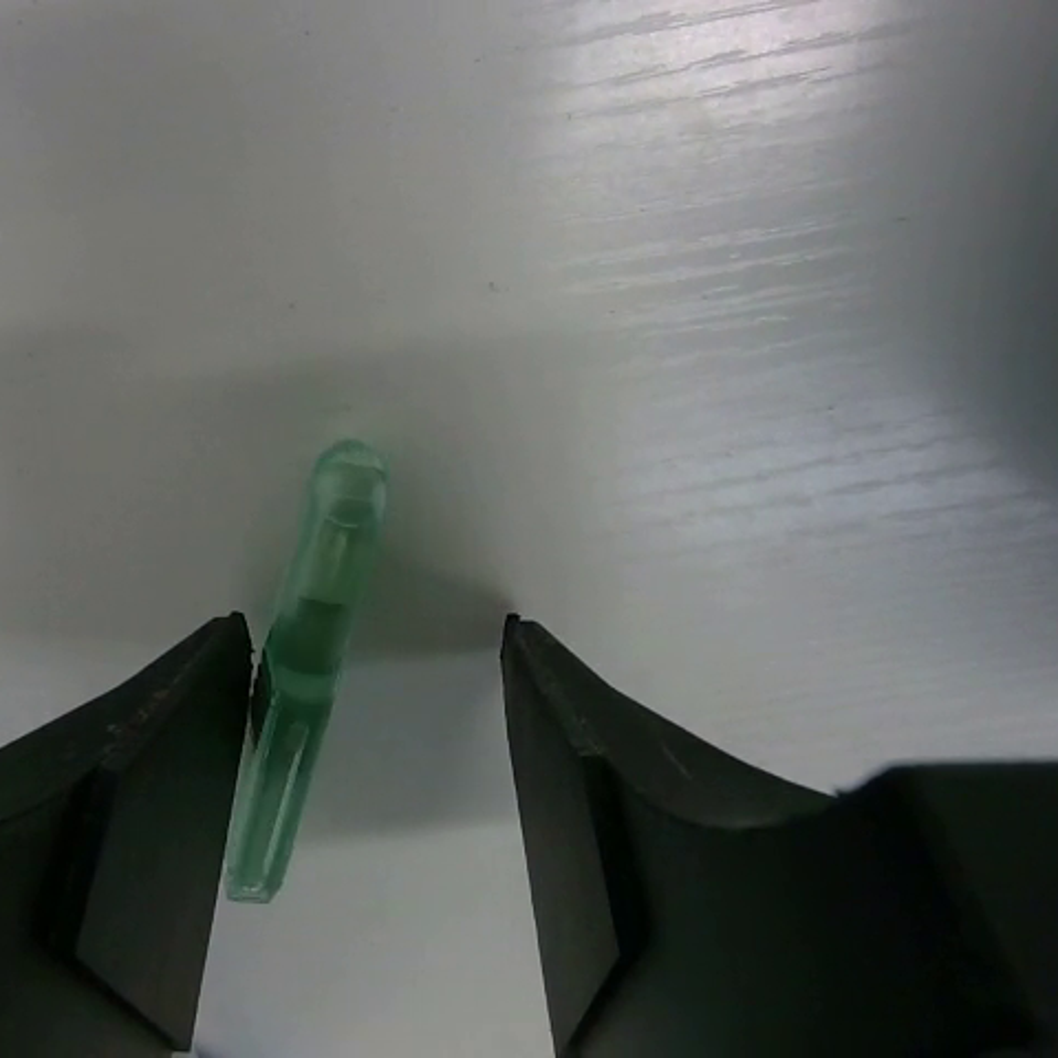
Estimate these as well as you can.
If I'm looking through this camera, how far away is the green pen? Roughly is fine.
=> 14 centimeters from the camera.
